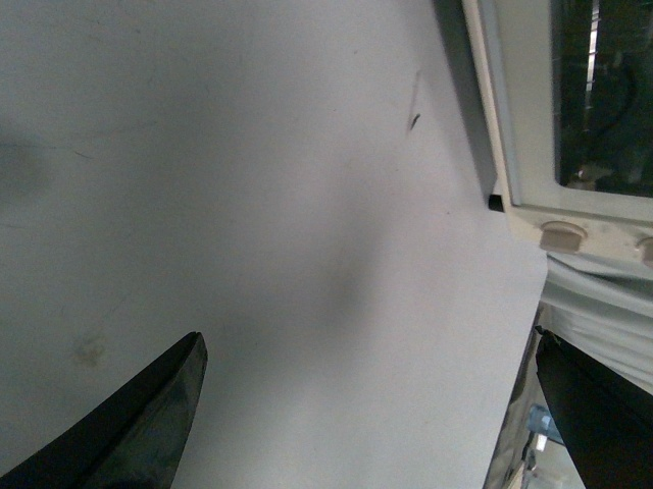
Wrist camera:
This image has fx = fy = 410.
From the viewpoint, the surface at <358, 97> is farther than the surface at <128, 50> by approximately 3.5 inches.
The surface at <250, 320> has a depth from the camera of 6.5 inches.
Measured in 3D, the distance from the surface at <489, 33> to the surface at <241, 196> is 6.6 inches.
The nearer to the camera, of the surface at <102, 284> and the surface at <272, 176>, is the surface at <102, 284>.
